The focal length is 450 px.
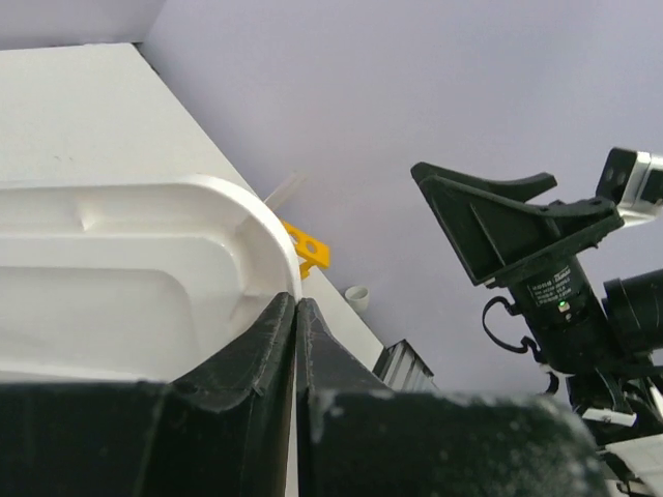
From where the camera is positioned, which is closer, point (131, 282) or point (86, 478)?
point (86, 478)

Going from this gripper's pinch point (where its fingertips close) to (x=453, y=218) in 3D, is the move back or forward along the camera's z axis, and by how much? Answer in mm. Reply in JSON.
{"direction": "forward", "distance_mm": 165}

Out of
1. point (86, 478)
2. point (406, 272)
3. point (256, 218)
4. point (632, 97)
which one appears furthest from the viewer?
point (406, 272)

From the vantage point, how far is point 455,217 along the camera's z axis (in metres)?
0.314

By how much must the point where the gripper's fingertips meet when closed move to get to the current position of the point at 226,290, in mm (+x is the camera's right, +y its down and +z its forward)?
(-24, -4, 3)

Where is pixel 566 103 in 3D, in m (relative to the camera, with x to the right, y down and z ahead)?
(0.312, -0.194, 0.609)

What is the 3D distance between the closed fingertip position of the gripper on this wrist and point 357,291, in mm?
700

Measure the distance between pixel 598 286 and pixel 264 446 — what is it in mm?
773

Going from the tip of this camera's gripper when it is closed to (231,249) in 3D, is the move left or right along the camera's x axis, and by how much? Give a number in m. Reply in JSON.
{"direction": "left", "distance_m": 0.020}

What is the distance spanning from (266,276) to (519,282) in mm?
257

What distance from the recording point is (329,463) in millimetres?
30

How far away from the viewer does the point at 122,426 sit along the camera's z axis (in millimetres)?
31

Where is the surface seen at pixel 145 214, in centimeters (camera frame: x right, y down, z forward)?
(-6.1, -1.1, 14.4)

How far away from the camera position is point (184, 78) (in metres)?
0.809

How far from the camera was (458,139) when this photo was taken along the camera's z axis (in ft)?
2.224

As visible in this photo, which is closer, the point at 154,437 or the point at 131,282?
the point at 154,437

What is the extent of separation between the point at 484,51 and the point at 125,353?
0.612 metres

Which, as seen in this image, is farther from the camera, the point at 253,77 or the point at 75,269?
the point at 253,77

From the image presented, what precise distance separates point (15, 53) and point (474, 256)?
0.645 metres

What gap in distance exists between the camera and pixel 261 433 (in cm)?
7.1

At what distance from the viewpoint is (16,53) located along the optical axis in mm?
581

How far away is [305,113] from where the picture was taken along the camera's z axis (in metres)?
0.750

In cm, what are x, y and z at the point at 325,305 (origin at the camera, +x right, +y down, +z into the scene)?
(-1.0, 9.9, 77.0)

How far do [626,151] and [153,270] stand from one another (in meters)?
0.343

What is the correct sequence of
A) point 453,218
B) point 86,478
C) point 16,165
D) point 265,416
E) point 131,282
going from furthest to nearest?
point 16,165
point 453,218
point 131,282
point 265,416
point 86,478

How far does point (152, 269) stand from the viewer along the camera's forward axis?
6.03 inches

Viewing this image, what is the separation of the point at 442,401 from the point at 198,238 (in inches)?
4.80
